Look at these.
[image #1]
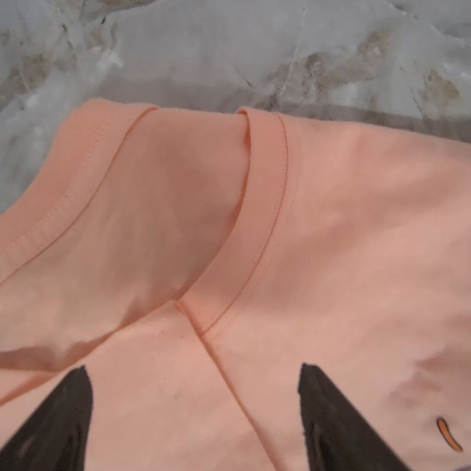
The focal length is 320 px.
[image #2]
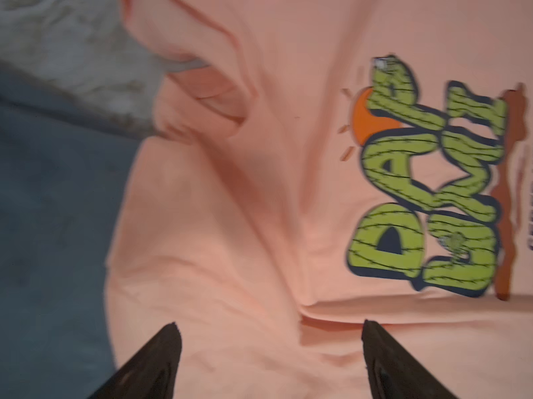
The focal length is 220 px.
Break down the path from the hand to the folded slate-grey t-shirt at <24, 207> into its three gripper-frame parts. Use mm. left 155, then up 25, then forward 69
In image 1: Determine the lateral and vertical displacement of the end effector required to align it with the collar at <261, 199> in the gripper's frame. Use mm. right 30, then up 25
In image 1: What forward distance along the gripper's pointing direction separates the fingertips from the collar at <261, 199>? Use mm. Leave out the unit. 66
